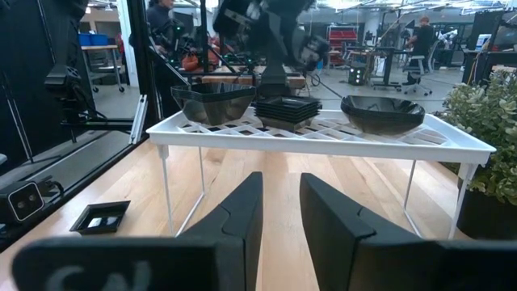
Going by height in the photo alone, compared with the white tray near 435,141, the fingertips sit lower.
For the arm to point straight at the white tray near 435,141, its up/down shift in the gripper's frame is 0.039 m down.
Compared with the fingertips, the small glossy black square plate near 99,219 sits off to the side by 0.237 m to the left.
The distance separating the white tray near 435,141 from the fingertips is 0.251 m.
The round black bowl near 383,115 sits 0.221 m from the gripper's fingertips.
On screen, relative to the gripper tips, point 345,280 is lower.
